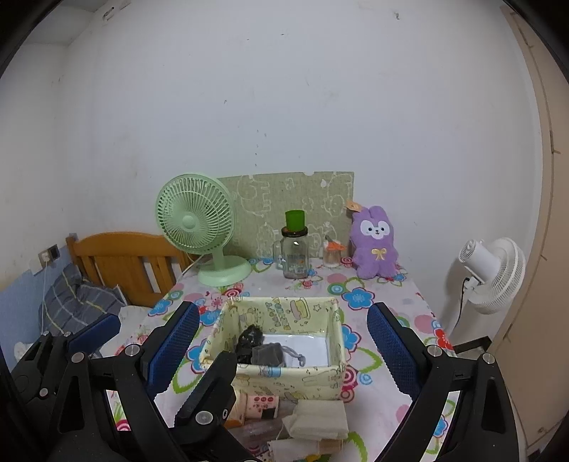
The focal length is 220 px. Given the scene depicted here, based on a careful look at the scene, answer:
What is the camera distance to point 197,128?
0.61 metres

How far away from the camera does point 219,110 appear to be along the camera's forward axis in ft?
1.92

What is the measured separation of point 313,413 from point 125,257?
3.187 ft

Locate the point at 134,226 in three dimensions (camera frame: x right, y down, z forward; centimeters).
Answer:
(-62.5, -7.2, 77.0)

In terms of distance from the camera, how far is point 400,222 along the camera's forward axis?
2.177 ft

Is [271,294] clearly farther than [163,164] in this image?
No

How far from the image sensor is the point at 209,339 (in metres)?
0.29

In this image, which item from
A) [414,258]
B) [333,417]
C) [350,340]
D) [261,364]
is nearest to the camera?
[333,417]

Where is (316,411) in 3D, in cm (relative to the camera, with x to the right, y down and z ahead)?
(4.5, 22.5, 22.7)

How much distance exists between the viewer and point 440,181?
1.937ft

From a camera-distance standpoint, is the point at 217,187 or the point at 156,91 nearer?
the point at 217,187

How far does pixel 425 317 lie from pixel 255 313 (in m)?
0.38

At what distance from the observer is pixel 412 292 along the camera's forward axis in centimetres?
49.8

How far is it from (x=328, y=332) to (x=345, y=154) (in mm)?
509

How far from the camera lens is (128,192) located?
71.7 cm

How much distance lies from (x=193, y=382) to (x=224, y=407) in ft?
1.06

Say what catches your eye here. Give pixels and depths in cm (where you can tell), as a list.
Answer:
- cream folded cloth (317,418): 20.7 cm
- purple plush rabbit (375,243): 57.4 cm
- grey drawstring pouch (269,354): 30.7 cm
- white floor fan (493,274)
- pale yellow cartoon-print fabric box (285,382): 24.8 cm

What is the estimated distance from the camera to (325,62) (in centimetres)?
49.3
